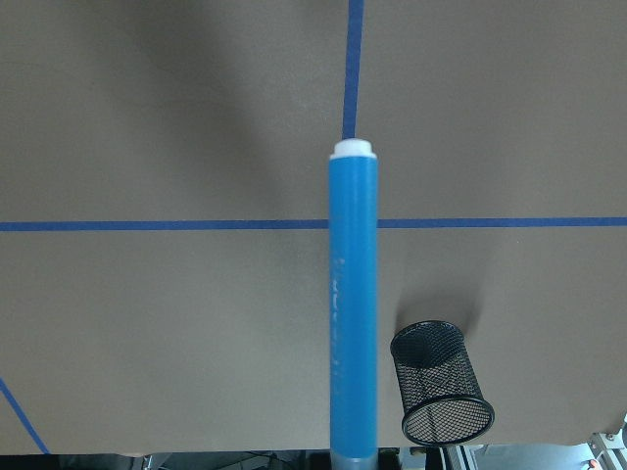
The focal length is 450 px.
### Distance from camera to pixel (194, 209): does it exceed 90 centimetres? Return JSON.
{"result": false}

